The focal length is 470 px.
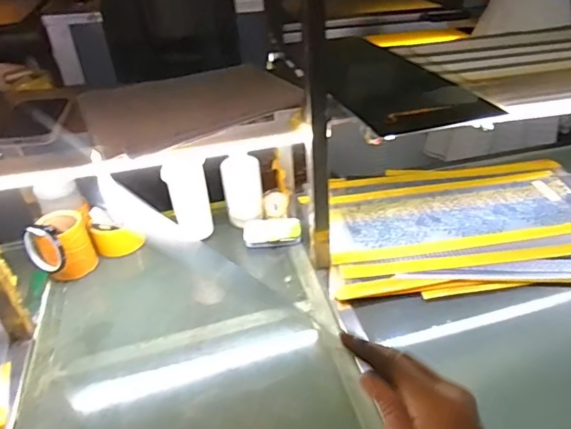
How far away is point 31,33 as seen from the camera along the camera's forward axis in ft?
5.120

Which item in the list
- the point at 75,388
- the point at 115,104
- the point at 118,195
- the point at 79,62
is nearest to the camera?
the point at 75,388

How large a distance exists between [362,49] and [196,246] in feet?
4.731

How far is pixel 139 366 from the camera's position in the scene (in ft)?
2.374

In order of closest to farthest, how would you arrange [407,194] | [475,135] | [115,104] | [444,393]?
[444,393] < [115,104] < [407,194] < [475,135]

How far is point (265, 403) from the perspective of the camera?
663 millimetres

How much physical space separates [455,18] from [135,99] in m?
1.537

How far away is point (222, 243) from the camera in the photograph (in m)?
0.980

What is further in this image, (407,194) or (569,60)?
(407,194)

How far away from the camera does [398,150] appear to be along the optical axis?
81.63 inches

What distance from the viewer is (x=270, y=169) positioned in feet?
3.502

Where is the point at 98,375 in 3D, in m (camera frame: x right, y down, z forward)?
(-0.269, 0.232, 0.703)

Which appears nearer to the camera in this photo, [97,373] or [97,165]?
[97,373]

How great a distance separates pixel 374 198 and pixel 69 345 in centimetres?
65.9

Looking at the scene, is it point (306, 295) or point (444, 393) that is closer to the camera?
point (444, 393)

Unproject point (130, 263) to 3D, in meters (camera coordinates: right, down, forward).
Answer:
(-0.301, 0.096, 0.941)

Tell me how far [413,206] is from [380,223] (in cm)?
10.0

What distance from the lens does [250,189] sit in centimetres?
96.5

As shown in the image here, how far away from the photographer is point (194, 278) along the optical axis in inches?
38.53

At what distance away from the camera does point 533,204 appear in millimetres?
978

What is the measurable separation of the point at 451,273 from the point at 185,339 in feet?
1.541

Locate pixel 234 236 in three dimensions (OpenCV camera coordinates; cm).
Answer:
(-10.4, 4.6, 97.9)

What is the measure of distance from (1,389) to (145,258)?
331 millimetres
